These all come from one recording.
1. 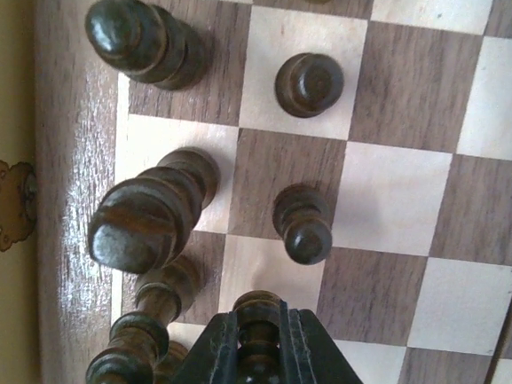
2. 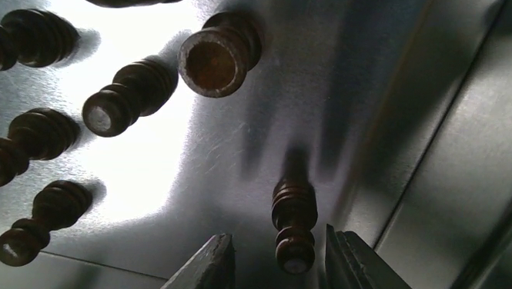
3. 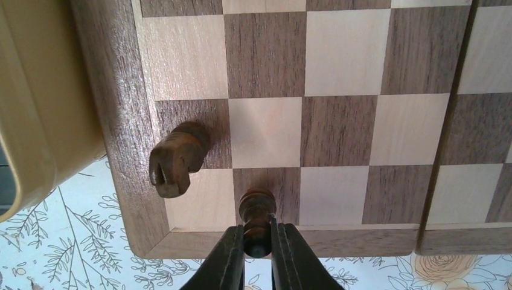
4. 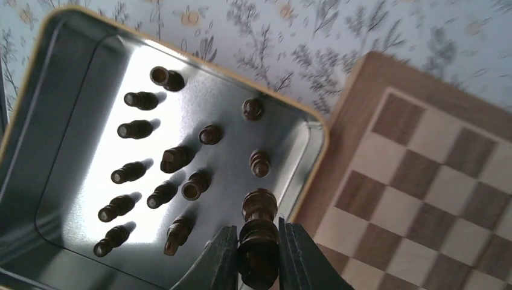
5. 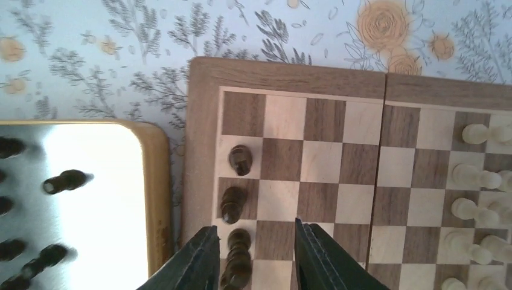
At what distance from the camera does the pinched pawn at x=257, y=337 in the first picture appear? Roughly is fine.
~9 cm
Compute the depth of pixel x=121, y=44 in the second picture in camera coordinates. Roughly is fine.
~10 cm
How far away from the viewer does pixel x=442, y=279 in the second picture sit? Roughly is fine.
~8 cm
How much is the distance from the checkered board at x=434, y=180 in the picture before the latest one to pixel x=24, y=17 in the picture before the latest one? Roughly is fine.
~34 cm
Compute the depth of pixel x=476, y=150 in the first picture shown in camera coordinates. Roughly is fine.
~10 cm
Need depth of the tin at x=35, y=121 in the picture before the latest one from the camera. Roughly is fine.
~17 cm
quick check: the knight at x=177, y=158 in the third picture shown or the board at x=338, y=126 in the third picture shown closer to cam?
the knight
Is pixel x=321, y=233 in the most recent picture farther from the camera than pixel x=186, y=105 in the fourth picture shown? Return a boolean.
false
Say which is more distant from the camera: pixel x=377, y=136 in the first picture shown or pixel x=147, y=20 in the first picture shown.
pixel x=377, y=136 in the first picture shown
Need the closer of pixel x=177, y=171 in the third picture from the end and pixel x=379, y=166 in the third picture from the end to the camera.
pixel x=177, y=171 in the third picture from the end
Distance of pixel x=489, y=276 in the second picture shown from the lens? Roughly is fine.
~7 cm
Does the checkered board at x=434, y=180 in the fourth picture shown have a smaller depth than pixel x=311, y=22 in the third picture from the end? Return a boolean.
false
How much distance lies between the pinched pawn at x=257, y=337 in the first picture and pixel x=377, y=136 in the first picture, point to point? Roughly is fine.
~6 cm
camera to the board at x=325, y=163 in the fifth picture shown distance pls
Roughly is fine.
~19 cm
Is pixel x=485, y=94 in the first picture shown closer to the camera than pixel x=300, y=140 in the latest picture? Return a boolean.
true
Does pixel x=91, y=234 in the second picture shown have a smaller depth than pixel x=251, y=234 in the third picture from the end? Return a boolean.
false
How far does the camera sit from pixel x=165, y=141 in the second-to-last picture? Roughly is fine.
~21 cm
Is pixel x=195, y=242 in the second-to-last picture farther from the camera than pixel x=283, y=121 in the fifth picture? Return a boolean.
true
